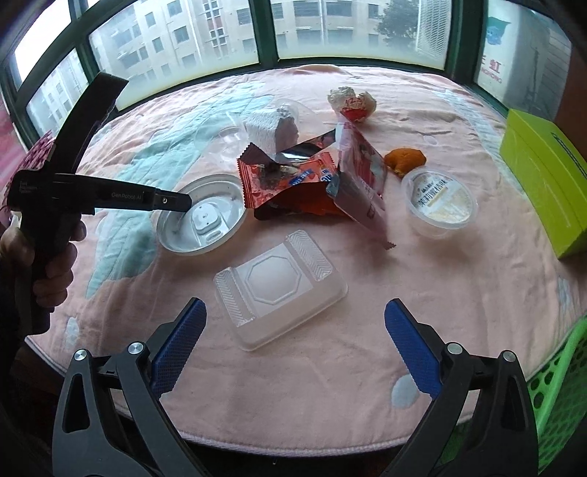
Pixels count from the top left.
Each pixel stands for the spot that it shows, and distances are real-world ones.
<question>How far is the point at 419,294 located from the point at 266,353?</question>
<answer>~0.116 m</answer>
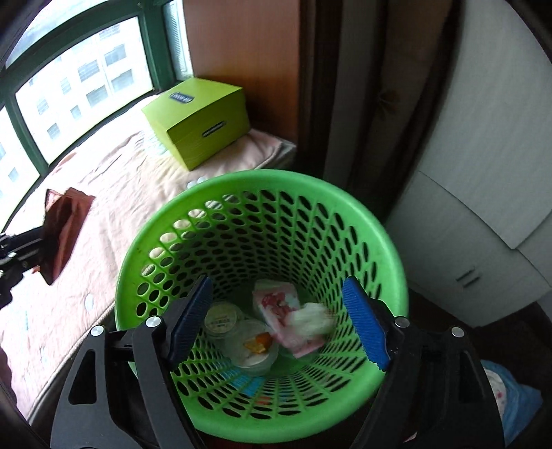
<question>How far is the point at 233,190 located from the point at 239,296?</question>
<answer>~0.216 m</answer>
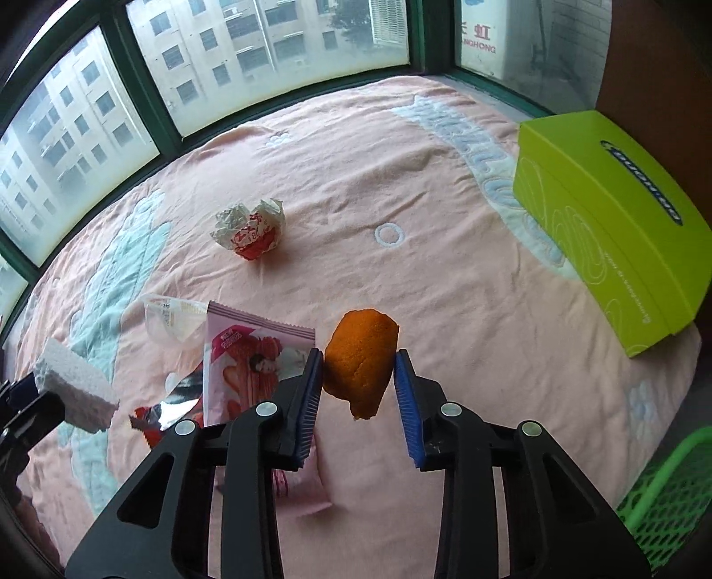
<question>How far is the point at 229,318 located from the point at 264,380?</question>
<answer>~0.044 m</answer>
